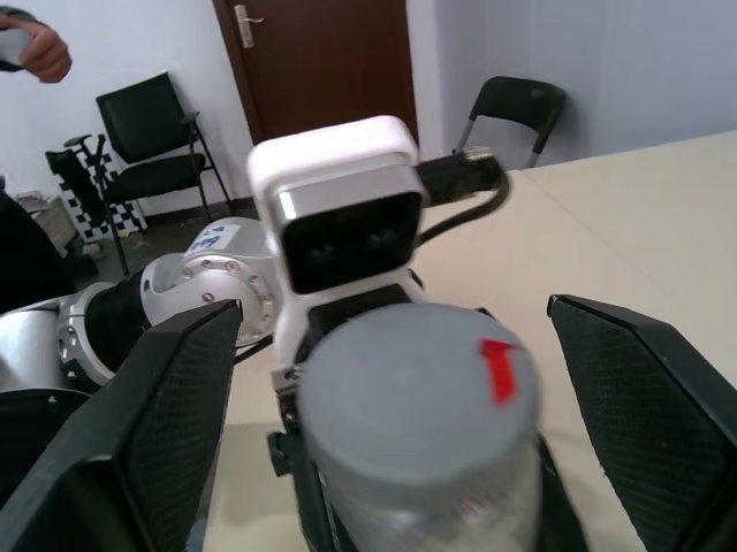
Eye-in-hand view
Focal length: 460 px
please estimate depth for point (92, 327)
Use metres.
0.227 metres.
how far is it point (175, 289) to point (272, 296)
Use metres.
0.046 metres.
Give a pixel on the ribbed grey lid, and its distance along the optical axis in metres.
(419, 397), 0.078 metres
